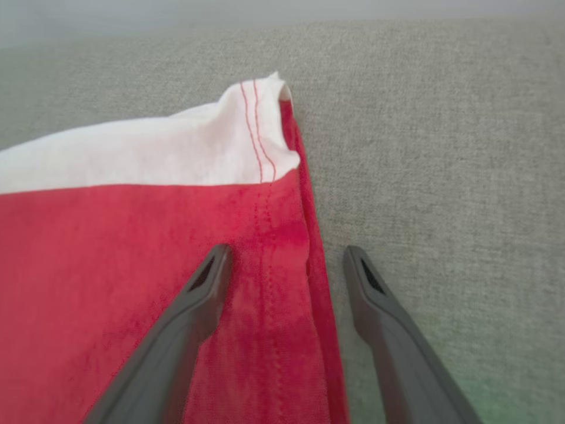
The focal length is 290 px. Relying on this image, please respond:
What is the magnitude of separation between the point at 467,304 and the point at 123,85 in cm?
20.9

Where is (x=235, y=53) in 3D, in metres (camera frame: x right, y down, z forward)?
(-0.027, -0.091, 0.166)

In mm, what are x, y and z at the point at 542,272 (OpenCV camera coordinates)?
(88, 21, 94)

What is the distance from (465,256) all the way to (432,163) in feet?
0.13

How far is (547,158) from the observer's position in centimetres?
10.8

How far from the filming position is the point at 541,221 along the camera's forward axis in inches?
3.98

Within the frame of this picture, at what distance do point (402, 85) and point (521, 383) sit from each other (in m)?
0.12

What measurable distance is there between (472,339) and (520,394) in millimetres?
19

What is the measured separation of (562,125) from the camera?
11.1 centimetres

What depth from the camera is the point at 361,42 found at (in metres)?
0.15

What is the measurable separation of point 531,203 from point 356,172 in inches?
2.58

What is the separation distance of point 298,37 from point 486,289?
0.15m

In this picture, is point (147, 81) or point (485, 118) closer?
point (485, 118)

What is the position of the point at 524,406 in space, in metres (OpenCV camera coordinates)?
(0.072, 0.057, 0.081)

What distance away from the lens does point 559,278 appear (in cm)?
9.3

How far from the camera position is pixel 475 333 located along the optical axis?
91 millimetres

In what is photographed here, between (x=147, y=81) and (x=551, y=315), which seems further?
(x=147, y=81)

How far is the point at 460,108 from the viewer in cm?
12.3

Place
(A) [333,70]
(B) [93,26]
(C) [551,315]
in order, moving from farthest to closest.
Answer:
(B) [93,26], (A) [333,70], (C) [551,315]

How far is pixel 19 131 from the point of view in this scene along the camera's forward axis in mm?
184

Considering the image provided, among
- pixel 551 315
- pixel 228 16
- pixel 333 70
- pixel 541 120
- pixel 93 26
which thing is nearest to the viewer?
pixel 551 315

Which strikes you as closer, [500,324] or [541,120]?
[500,324]

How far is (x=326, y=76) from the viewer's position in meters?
0.15
